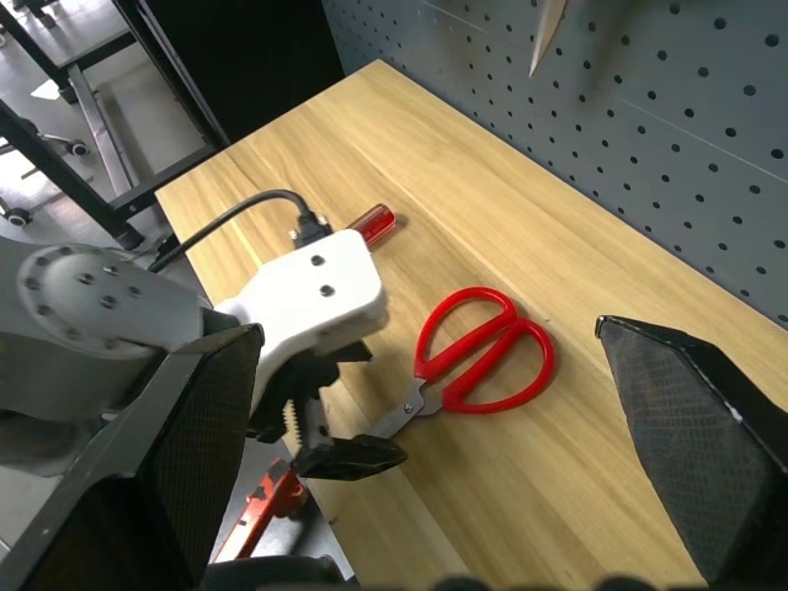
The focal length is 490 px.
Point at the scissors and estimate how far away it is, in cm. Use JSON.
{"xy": [507, 325], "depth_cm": 32.8}
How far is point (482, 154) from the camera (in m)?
0.433
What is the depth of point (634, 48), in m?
0.264
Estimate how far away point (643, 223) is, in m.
0.341
